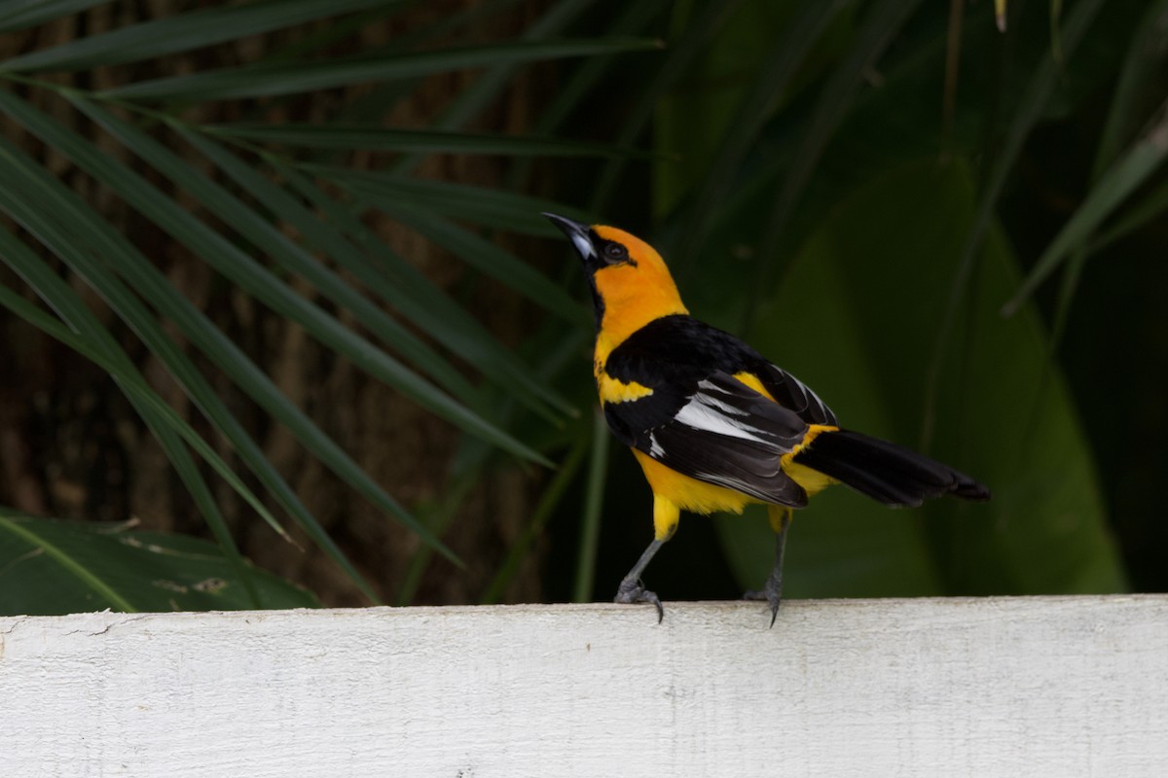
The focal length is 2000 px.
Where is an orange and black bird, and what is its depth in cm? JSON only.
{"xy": [719, 413], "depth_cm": 78.1}
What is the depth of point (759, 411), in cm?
76.7
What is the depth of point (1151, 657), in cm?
71.4
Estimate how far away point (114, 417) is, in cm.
112.3
